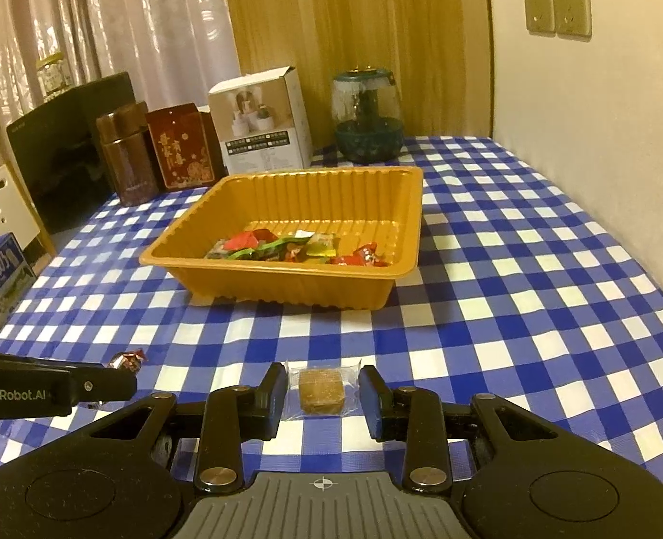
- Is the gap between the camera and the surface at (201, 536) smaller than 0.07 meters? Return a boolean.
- True
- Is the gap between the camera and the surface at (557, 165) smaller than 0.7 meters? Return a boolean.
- True
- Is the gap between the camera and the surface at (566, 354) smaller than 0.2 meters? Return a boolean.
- False
